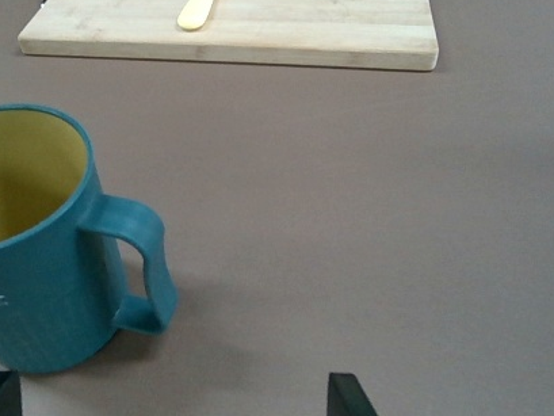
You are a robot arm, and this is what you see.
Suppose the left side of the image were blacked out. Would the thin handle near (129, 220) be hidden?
yes
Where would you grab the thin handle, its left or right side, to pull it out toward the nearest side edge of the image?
left
